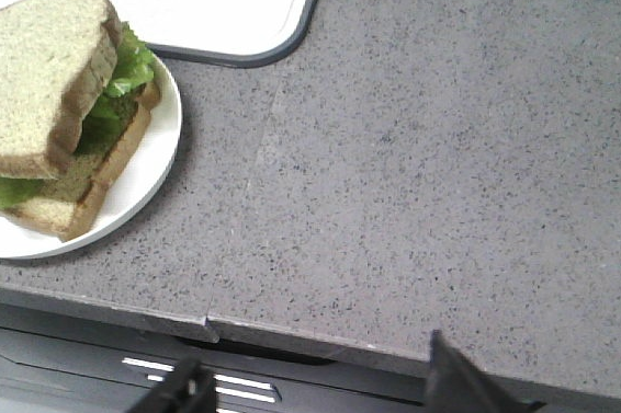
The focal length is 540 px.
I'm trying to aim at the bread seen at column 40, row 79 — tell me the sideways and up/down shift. left 0.16 m / up 0.05 m
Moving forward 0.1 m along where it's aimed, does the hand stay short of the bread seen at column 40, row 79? yes
